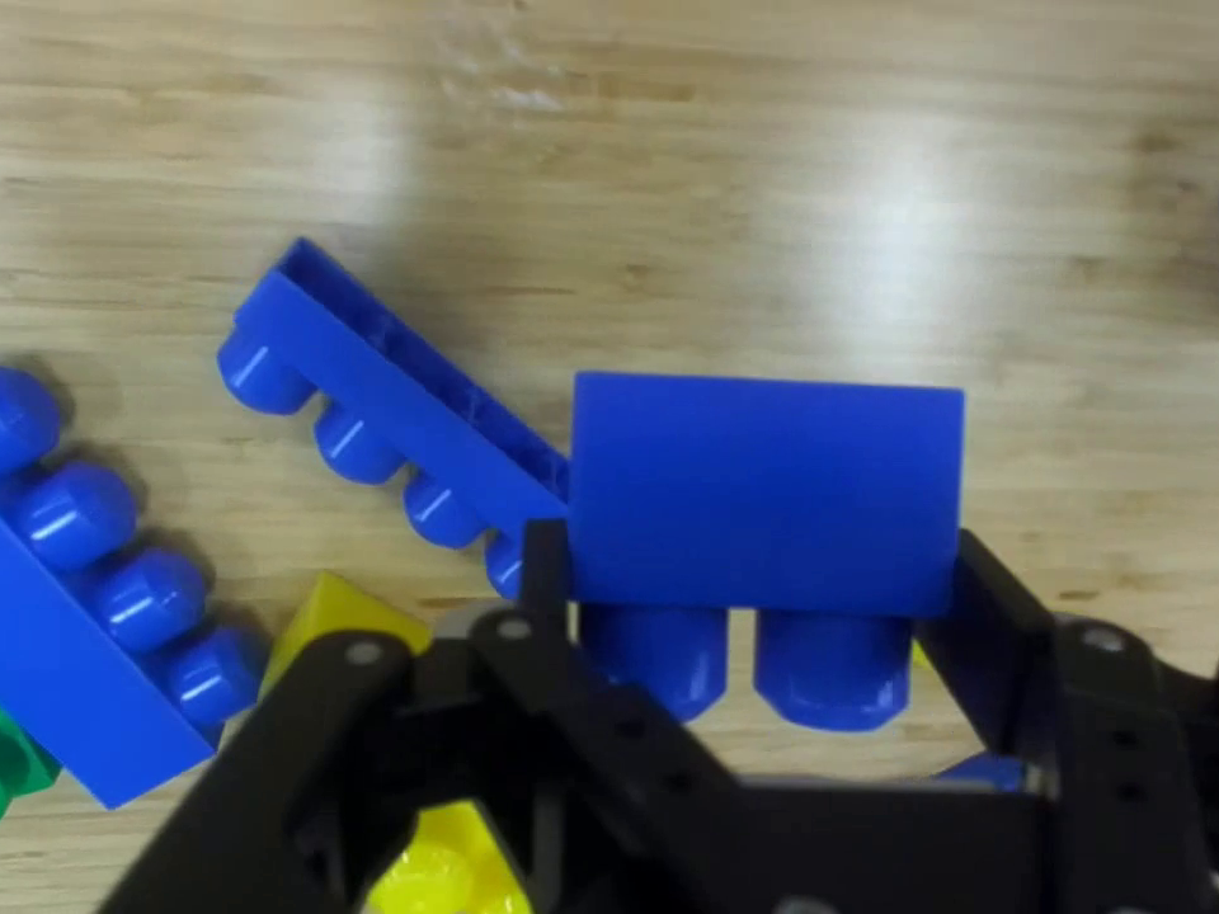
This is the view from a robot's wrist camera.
Prompt: will need to grip the chunky blue studded plastic brick at 766,490, how wide is it
Roughly is fine.
Response: Around 62 mm, I'd say.

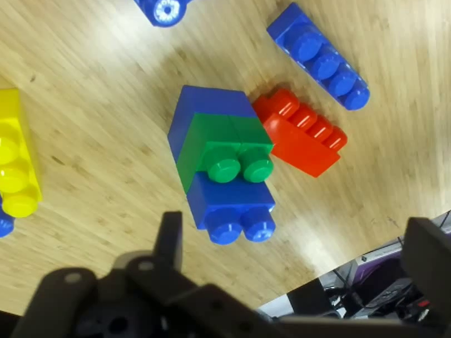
Prompt: will need to grip the blue block at 297,36, how wide is it
Roughly is fine.
Response: Around 31 mm, I'd say.

